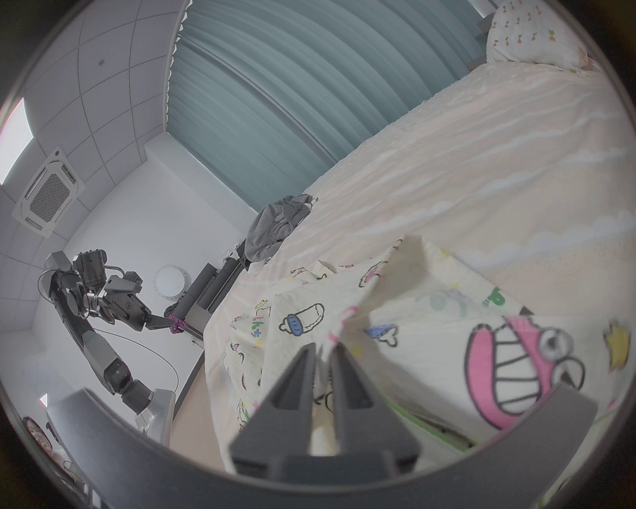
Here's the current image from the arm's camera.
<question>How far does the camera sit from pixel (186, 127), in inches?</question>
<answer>The depth is 67.1 in.</answer>
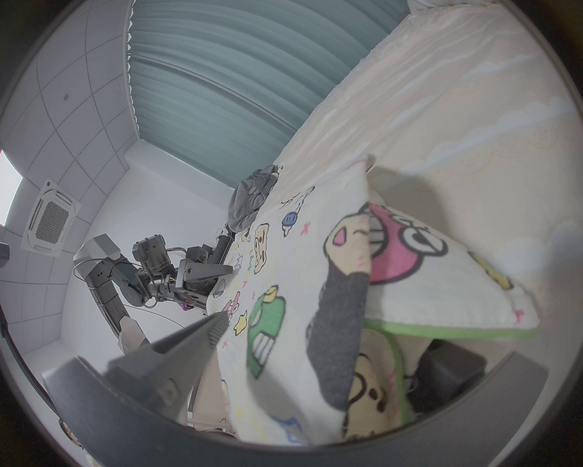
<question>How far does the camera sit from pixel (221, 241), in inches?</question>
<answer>The depth is 95.2 in.</answer>
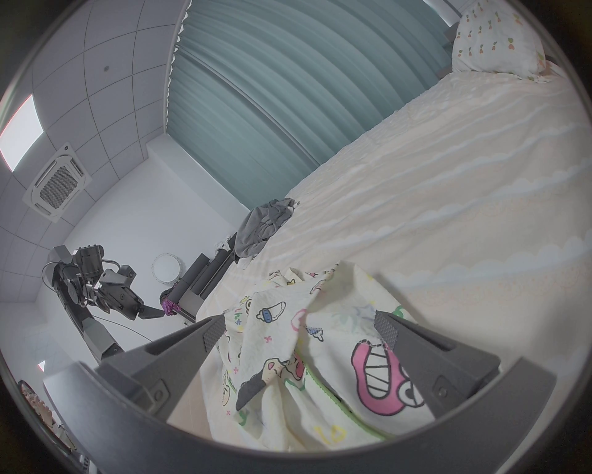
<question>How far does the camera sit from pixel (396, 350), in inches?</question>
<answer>The depth is 2.4 in.</answer>
